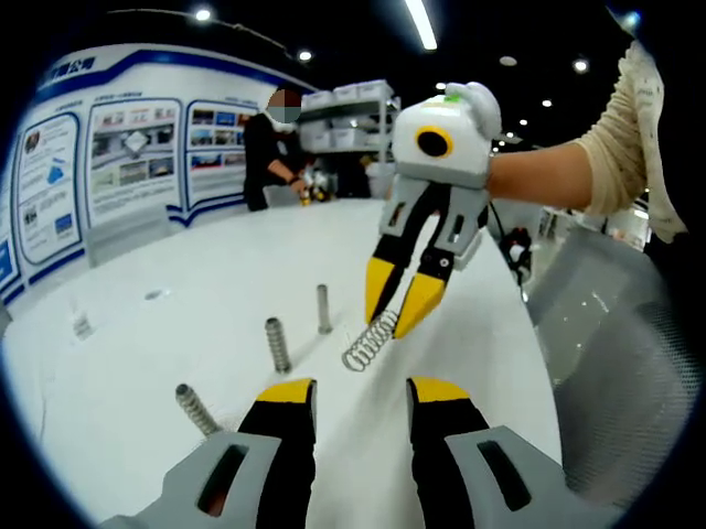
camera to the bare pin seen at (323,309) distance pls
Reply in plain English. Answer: Approximately 24.8 centimetres.
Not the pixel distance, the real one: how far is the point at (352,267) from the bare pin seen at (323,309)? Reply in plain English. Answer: Approximately 20.4 centimetres.
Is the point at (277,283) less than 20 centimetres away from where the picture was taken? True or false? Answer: False
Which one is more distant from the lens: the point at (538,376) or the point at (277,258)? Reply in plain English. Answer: Probably the point at (277,258).
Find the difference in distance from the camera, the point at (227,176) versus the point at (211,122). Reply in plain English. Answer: 40.3 centimetres.
